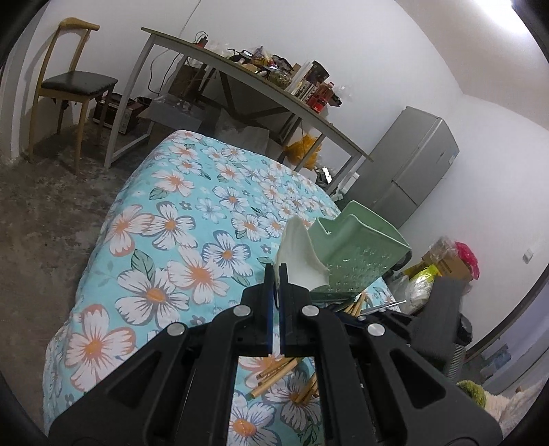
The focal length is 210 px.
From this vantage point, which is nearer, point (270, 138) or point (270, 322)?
point (270, 322)

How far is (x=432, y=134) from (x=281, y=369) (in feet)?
7.43

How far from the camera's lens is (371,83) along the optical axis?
5.921 feet

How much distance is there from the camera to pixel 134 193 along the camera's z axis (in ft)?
0.77

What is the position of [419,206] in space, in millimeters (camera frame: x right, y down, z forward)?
(1677, -141, 2051)

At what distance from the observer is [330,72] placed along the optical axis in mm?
1731

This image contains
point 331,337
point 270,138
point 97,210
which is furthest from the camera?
point 270,138

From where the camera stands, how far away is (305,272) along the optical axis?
0.523ft

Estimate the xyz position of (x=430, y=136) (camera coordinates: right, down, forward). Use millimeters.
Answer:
(1516, -799, 1543)

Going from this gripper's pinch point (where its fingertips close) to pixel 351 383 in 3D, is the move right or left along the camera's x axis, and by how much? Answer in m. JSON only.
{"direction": "right", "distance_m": 0.021}

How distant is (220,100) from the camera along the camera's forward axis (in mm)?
1577

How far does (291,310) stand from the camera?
0.08 metres

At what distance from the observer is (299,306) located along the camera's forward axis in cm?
8.7

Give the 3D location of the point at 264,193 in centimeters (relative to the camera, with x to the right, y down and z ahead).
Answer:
(-2.5, -5.4, 45.6)

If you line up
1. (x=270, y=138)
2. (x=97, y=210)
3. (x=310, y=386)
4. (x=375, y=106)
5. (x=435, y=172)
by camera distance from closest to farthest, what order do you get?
(x=310, y=386)
(x=97, y=210)
(x=270, y=138)
(x=435, y=172)
(x=375, y=106)

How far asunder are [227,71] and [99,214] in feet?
2.59

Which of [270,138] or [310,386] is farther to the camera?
[270,138]

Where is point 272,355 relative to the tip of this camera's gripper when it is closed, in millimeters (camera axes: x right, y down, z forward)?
(-3, 108, 54)

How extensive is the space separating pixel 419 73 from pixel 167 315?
3053mm

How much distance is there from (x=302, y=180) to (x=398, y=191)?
1.73 m

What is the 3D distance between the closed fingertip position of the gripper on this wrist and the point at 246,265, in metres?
0.15

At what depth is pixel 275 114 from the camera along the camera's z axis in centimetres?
164.4

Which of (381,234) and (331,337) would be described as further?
(381,234)

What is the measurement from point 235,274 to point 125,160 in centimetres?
119.7

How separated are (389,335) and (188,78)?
5.568 ft

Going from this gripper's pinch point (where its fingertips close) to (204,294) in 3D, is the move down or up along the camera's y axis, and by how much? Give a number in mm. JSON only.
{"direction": "down", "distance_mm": 43}

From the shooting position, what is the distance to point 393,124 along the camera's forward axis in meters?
2.06
